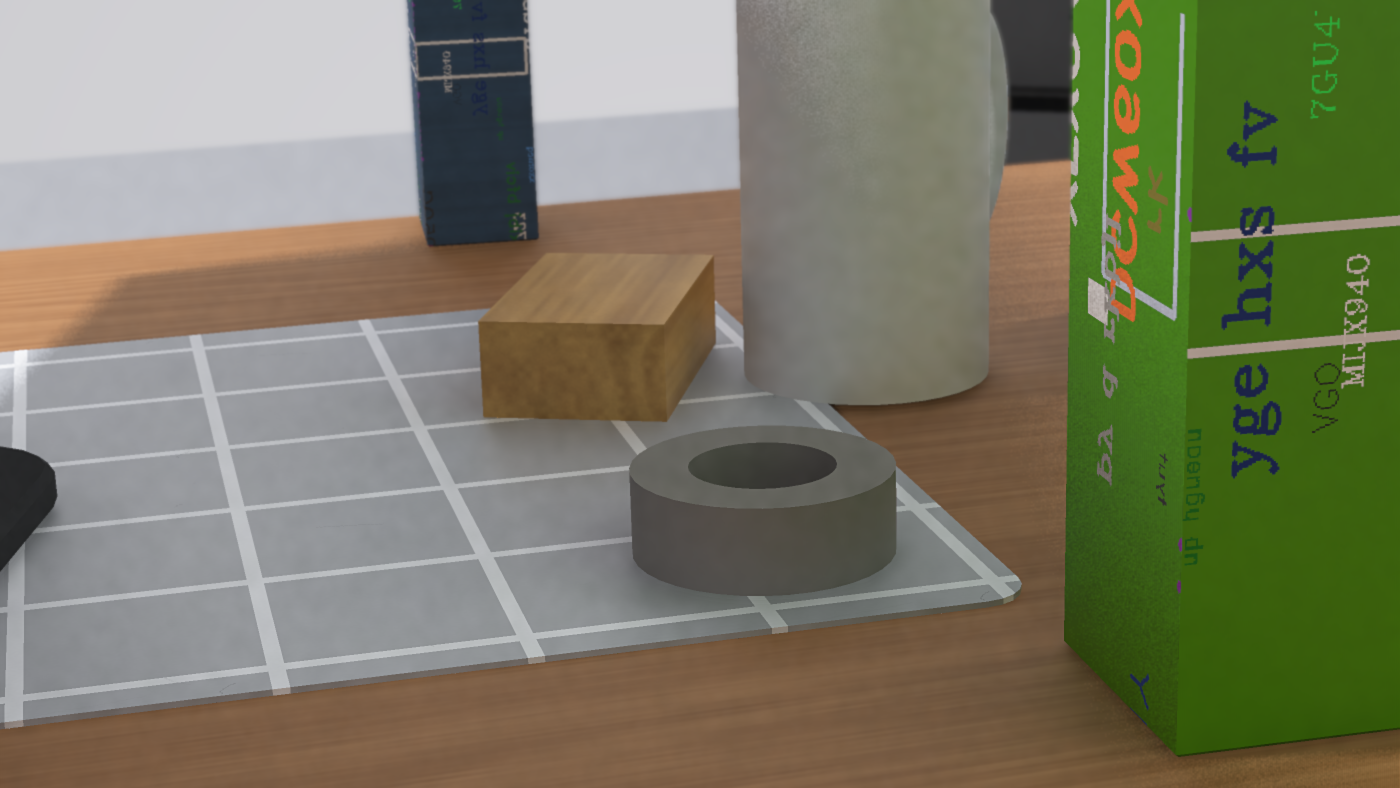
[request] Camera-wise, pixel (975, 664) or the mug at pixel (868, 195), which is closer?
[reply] pixel (975, 664)
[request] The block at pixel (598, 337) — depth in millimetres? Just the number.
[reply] 627
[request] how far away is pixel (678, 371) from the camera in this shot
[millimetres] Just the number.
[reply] 645
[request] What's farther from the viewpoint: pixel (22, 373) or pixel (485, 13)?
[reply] pixel (485, 13)
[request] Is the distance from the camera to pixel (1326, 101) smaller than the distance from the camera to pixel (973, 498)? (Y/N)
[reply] Y
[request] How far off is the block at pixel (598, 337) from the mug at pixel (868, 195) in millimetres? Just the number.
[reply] 77
